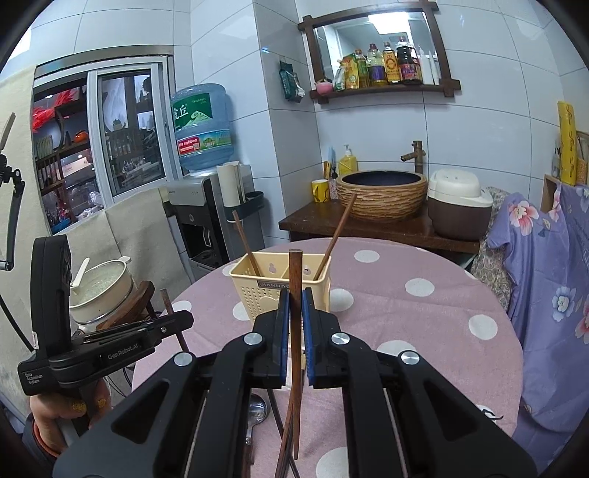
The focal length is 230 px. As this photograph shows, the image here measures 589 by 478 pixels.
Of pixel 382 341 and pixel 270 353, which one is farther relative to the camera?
pixel 382 341

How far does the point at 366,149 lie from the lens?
41.69 inches

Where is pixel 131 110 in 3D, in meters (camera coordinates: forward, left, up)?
(0.803, 0.849, 0.658)

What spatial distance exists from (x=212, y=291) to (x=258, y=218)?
23.78 inches

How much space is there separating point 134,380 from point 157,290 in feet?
2.591

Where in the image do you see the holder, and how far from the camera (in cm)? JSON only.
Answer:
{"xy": [265, 291], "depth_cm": 31.3}

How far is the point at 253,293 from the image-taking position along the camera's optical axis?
32.4 cm

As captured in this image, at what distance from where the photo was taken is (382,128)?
965mm

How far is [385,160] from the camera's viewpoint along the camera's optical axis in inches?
40.56

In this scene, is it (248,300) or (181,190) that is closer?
(248,300)

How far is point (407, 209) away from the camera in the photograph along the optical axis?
72.8 cm

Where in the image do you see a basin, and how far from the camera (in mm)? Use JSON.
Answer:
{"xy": [383, 195], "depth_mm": 707}

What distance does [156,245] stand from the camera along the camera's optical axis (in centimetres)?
96.1

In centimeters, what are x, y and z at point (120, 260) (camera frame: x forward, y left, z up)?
(62.5, 61.6, -8.1)

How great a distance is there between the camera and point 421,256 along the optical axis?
21.64 inches

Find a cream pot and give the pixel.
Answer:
(103, 291)

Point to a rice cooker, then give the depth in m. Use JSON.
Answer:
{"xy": [457, 206], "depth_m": 0.524}

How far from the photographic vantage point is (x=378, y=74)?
77.4 centimetres

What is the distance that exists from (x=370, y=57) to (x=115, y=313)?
1.395 meters

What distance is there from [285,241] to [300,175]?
0.325m

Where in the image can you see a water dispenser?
(206, 206)

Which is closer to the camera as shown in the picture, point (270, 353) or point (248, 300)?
point (270, 353)
